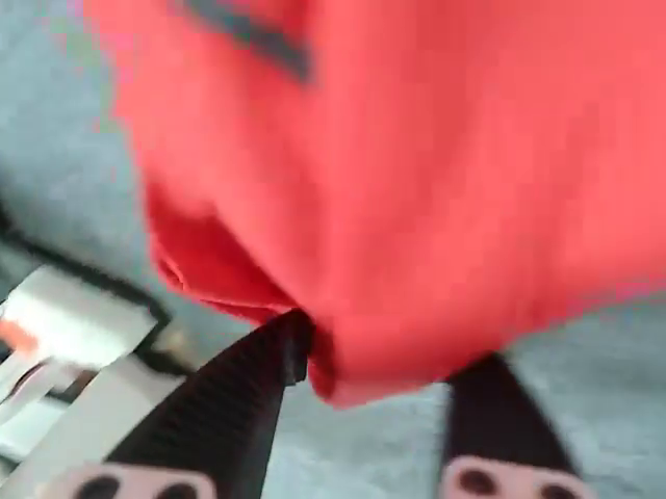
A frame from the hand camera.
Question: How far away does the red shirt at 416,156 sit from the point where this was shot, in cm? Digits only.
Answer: 9

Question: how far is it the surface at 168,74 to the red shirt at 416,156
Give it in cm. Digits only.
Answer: 6

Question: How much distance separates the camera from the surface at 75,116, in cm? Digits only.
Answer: 13

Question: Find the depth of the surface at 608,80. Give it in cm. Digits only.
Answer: 8

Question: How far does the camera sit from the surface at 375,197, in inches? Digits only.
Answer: 4

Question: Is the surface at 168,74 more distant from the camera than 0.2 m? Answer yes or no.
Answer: no

